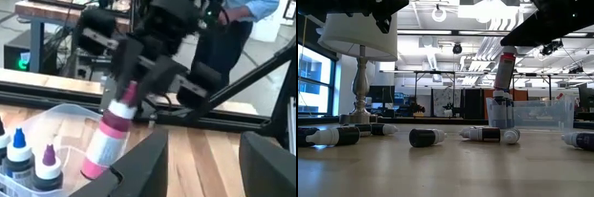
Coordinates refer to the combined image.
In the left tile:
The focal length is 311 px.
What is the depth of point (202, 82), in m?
0.395
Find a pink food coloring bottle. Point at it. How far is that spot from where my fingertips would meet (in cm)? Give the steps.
Where the fingertips would meet: pixel (210, 146), depth ≈ 11.0 cm
Pink food coloring bottle: pixel (106, 137), depth ≈ 34.5 cm
Ahead = object depth - fingertip depth = 34.5 - 11.0 = 23.5 cm
Right of the fingertips ≈ -9.4 cm
Down from the fingertips ≈ 3.1 cm
Total distance = sqrt(ahead^2 + right^2 + down^2) = sqrt(23.5^2 + (-9.4)^2 + 3.1^2) = 25.5 cm
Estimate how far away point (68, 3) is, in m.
1.782
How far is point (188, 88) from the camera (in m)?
0.402
